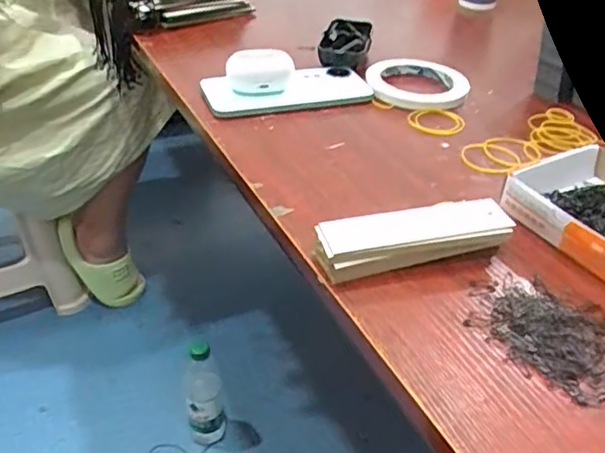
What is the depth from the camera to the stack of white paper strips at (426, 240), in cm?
38.8
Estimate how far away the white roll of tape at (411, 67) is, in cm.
60.4
